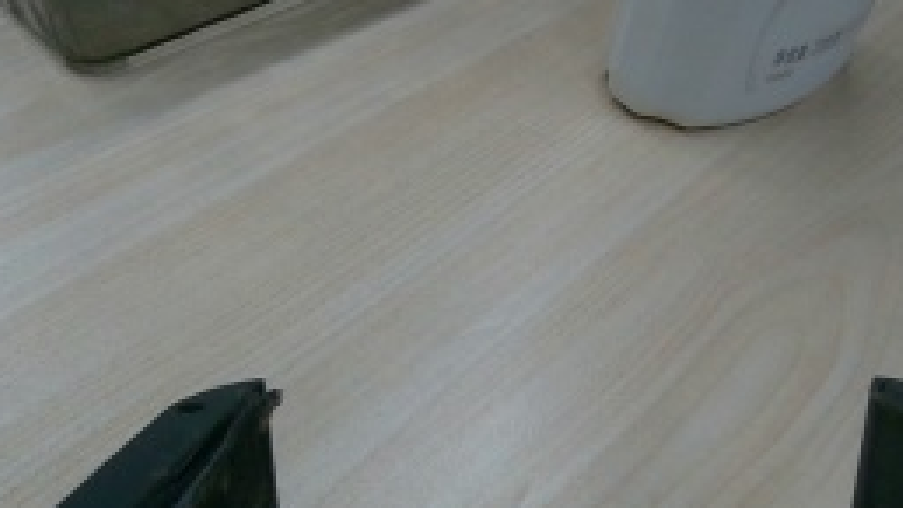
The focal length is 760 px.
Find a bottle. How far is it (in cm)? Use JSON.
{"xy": [740, 15], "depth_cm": 20.6}
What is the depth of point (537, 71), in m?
0.24
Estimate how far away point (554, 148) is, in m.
0.22
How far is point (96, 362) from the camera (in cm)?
15.9
